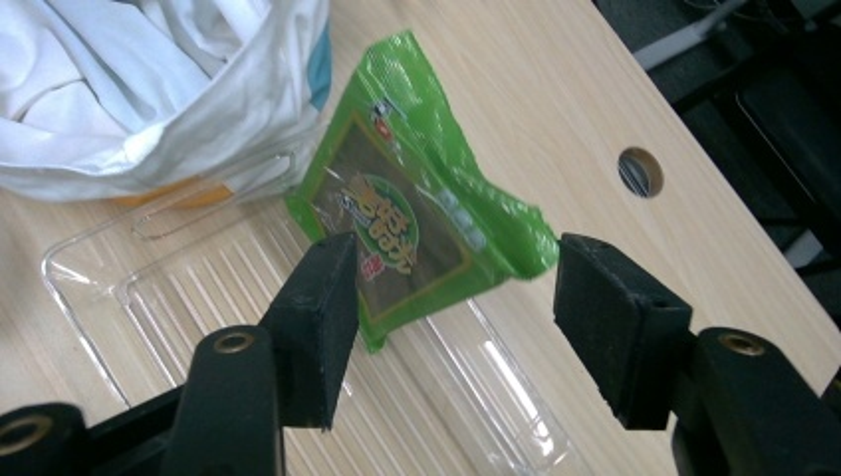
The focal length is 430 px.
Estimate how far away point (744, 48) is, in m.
1.46
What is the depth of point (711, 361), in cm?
6.2
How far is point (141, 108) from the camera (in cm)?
26.2
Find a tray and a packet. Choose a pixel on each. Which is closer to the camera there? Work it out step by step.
Tray: pixel (173, 272), depth ≈ 26.1 cm
Packet: pixel (395, 187), depth ≈ 19.8 cm
Compare the depths: 19.8 < 26.1
Closer: packet
